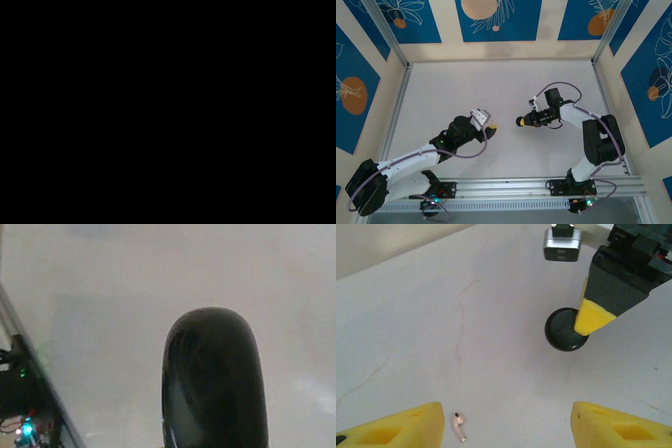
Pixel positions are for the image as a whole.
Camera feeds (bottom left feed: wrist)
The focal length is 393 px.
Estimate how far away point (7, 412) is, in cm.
46.6
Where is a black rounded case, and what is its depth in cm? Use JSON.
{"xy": [212, 414], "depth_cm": 6.9}
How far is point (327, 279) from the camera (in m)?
0.165
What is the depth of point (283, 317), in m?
0.184
